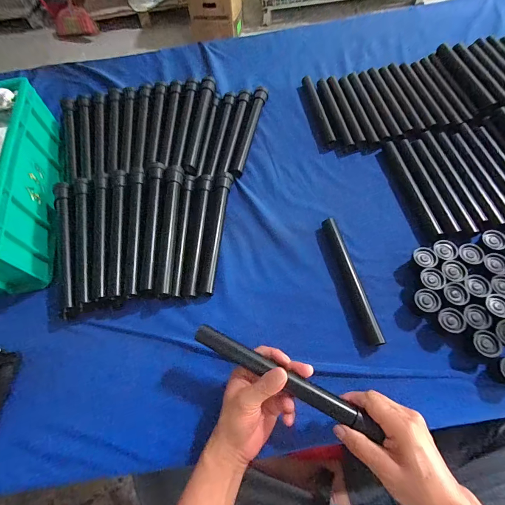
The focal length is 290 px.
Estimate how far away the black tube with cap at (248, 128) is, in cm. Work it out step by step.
Edges: (263, 87), (233, 176)
Actual span ≈ 20.8 cm
Span in pixels = √((263 - 233)² + (176 - 87)²) = 94 px
Depth = focal length × actual span / span in pixels = 290 × 20.8 / 94 = 64.2 cm
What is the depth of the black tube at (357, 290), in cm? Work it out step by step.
Edges: (324, 220), (377, 346)
Actual span ≈ 22.7 cm
Span in pixels = √((377 - 324)² + (346 - 220)²) = 137 px
Depth = focal length × actual span / span in pixels = 290 × 22.7 / 137 = 48.1 cm
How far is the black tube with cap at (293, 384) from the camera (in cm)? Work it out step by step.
Edges: (196, 331), (384, 435)
Actual span ≈ 26.4 cm
Span in pixels = √((384 - 196)² + (435 - 331)²) = 215 px
Depth = focal length × actual span / span in pixels = 290 × 26.4 / 215 = 35.6 cm
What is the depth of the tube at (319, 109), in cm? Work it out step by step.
Edges: (302, 78), (332, 149)
Actual span ≈ 17.4 cm
Span in pixels = √((332 - 302)² + (149 - 78)²) = 77 px
Depth = focal length × actual span / span in pixels = 290 × 17.4 / 77 = 65.5 cm
